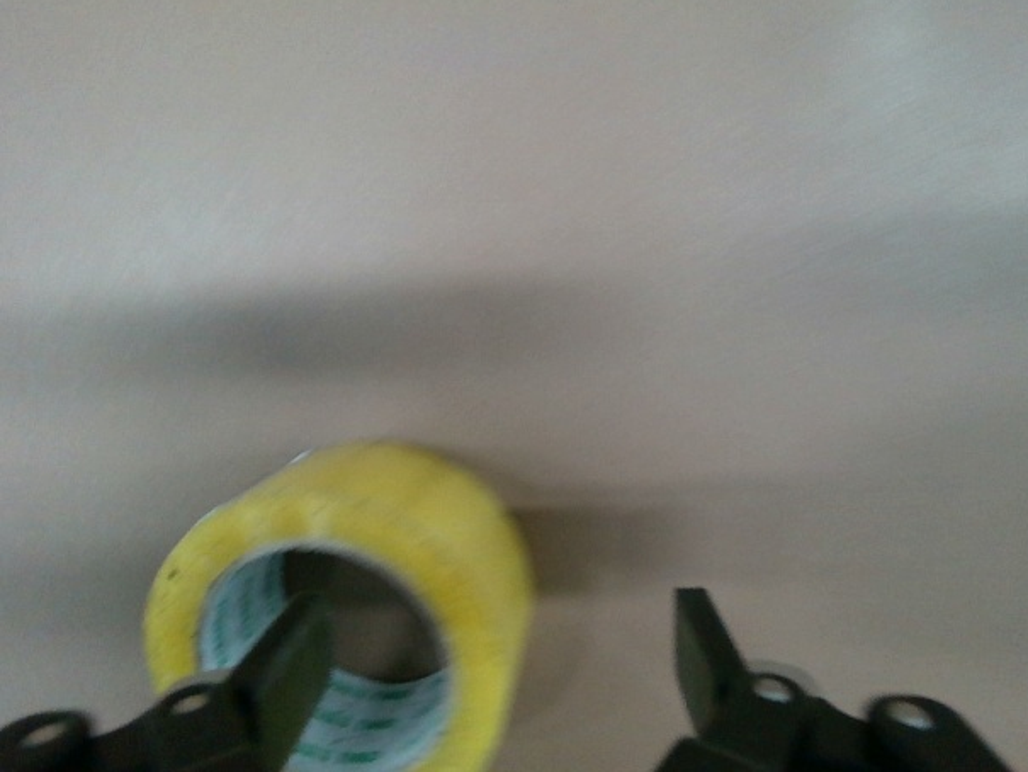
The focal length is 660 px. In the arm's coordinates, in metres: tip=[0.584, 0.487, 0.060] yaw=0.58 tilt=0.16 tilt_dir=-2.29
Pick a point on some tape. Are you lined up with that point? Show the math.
Tape: at (386, 507)
Where the gripper would land: (504, 606)
Error right in the picture ≈ -0.029 m
Error up in the picture ≈ 0.025 m
Picture right, in the arm's axes = (cos(yaw), sin(yaw)) = (cos(0.58), sin(0.58)) = (0.836, 0.548)
Picture up, in the arm's axes = (-sin(yaw), cos(yaw)) = (-0.548, 0.836)
Move = error right · picture right + error up · picture up = -0.029 · (0.836, 0.548) + 0.025 · (-0.548, 0.836) = (-0.038, 0.005) m
Goal = tip + move = (0.584, 0.487) + (-0.038, 0.005) = (0.546, 0.492) m
Length of the move = √((-0.038)² + 0.005²) = 0.038 m
Lined up (within 0.02 m)? 0.038 ≥ 0.02, so no
